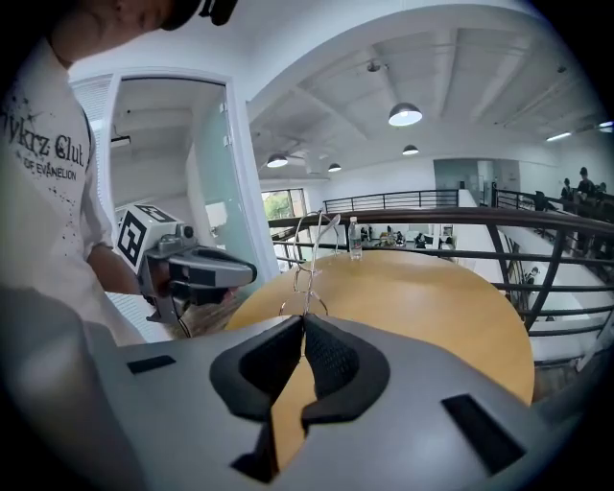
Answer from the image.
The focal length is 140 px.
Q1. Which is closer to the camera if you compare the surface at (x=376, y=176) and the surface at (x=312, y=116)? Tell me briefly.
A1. The surface at (x=312, y=116), it seems.

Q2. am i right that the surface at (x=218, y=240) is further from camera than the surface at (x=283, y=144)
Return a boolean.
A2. false

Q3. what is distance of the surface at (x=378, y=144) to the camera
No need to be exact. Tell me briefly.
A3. Around 4.2 metres.

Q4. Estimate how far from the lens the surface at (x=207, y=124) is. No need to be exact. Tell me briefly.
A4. Roughly 1.0 metres.

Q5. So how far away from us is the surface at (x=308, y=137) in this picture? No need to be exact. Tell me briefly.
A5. 4.0 metres, roughly.

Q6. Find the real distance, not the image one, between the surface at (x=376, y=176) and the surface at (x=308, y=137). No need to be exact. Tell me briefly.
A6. Estimated: 2.8 metres.

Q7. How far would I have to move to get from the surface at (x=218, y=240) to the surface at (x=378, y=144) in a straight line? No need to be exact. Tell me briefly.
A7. About 5.6 metres apart.

